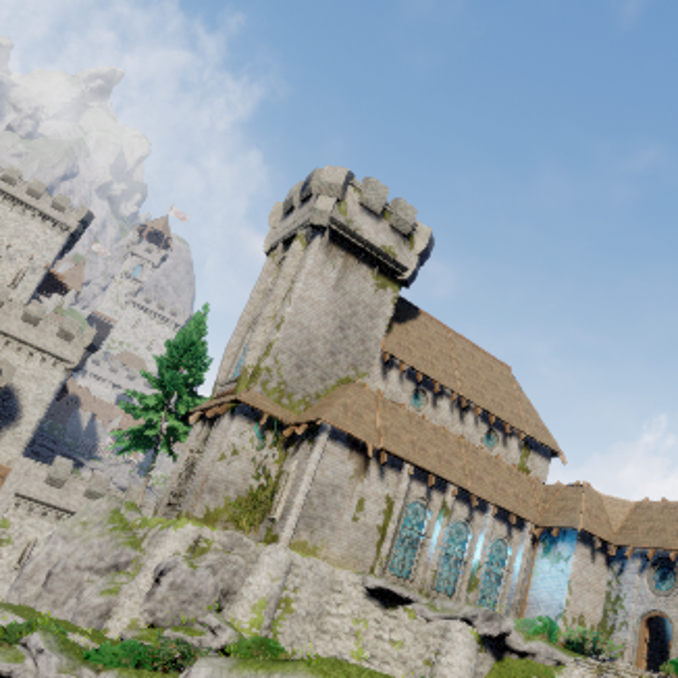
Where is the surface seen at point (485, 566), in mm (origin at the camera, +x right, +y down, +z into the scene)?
(7964, 12181, 34690)

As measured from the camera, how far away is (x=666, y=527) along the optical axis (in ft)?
111

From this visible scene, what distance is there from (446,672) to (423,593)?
19.9 ft

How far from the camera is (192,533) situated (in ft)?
98.4

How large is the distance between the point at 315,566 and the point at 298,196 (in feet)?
71.0

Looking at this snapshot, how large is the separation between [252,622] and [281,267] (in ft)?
59.6

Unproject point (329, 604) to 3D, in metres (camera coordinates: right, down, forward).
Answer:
(-0.20, 11.54, 29.36)

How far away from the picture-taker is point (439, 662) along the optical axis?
86.8 ft

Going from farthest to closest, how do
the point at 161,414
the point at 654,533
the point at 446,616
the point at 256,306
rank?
the point at 161,414 > the point at 256,306 > the point at 654,533 > the point at 446,616

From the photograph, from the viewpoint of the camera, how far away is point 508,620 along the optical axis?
27709 mm

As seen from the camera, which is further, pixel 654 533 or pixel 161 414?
pixel 161 414

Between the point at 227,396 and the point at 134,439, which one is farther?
the point at 134,439

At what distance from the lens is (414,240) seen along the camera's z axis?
130 ft

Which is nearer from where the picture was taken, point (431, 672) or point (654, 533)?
point (431, 672)

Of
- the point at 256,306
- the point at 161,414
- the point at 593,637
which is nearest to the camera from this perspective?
the point at 593,637

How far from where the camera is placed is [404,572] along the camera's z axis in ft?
106

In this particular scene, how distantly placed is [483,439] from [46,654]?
1051 inches

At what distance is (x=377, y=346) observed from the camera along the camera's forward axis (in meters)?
37.5

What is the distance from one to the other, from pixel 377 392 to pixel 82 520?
1678cm

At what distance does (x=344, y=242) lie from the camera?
3769cm

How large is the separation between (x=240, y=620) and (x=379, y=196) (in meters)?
23.0

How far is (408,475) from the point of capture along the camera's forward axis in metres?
32.6

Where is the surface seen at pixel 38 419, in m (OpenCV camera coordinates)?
(-25.14, 6.95, 62.33)
